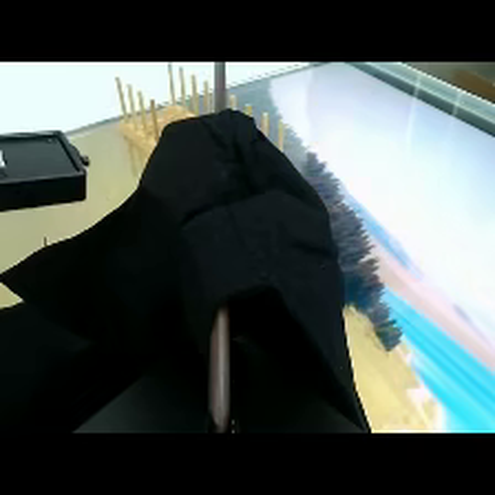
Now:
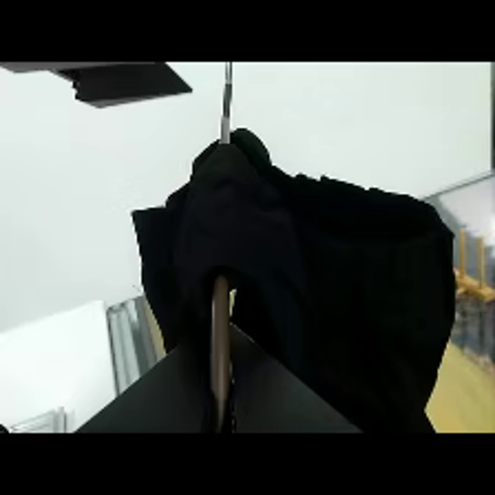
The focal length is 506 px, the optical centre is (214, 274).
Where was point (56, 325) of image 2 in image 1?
out of view
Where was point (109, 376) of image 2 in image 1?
out of view
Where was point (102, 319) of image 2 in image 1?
out of view
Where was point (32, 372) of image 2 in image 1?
out of view
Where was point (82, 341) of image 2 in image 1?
out of view
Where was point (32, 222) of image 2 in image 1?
out of view
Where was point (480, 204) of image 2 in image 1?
[291, 96]
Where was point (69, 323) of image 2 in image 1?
out of view
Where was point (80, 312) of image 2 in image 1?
out of view
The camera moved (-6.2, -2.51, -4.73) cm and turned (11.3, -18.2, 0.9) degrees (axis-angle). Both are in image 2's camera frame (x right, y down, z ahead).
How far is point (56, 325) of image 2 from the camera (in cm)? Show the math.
Same point in image 1: out of view, so can't triangulate
Depth ≈ 106.3 cm
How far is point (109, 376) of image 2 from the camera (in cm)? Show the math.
Same point in image 1: out of view, so can't triangulate
Depth ≈ 86.9 cm
